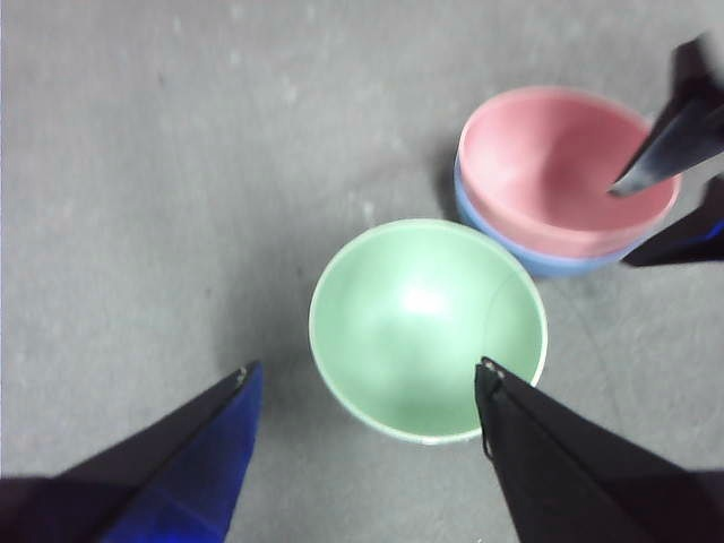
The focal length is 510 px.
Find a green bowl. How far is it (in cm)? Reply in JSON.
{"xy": [425, 324], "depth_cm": 38.7}
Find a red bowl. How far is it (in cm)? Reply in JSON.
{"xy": [560, 163], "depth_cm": 43.9}
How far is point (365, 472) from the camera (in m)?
0.353
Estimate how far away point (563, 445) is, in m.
0.087
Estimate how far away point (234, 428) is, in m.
0.109
